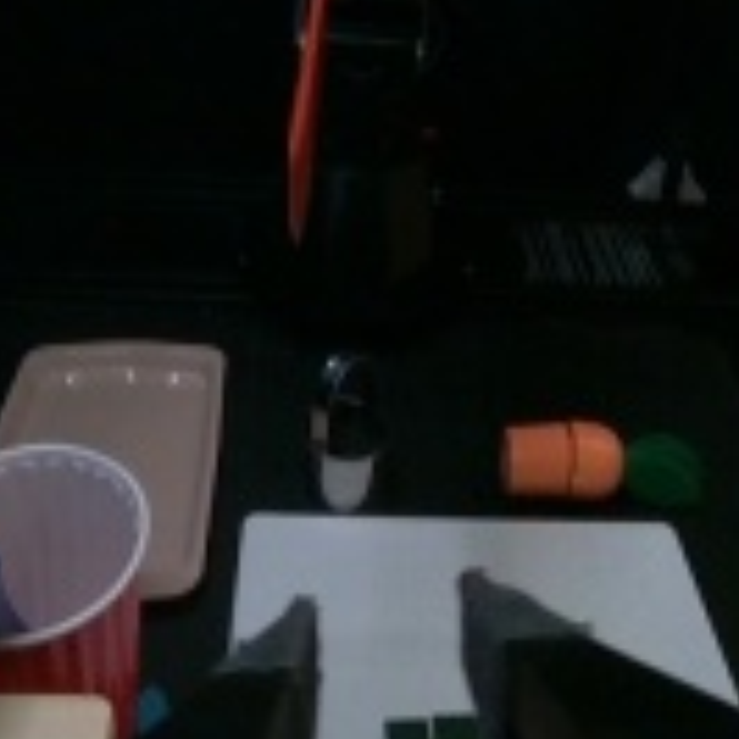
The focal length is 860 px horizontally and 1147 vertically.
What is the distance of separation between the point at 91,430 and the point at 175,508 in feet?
0.326

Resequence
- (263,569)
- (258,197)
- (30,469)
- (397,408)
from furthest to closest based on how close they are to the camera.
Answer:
(258,197)
(397,408)
(263,569)
(30,469)

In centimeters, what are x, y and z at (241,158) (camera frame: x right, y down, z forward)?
(-12.4, -15.2, 85.2)

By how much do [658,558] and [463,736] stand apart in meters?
0.195

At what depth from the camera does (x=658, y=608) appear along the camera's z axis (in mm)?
494

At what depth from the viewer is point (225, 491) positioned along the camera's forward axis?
0.552m

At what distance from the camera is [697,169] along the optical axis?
86.6 centimetres

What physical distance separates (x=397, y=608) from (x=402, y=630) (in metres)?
0.014

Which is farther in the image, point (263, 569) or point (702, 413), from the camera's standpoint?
point (702, 413)

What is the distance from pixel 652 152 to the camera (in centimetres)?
87.1

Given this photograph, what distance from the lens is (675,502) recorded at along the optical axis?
22.47 inches

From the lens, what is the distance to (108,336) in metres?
0.685

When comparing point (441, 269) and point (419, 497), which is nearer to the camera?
point (419, 497)

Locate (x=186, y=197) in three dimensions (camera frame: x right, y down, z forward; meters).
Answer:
(-0.177, -0.123, 0.847)

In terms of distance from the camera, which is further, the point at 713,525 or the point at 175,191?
the point at 175,191

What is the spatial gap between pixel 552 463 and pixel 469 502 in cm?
5.7

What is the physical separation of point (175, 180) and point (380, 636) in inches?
19.51

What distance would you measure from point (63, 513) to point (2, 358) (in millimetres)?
301

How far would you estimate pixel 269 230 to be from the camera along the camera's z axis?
769 mm

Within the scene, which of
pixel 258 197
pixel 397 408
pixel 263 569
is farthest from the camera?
pixel 258 197

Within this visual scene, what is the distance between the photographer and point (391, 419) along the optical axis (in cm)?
62.7

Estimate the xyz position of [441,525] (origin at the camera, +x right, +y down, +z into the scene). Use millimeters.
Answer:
(46, 75, 541)

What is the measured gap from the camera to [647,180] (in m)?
0.879
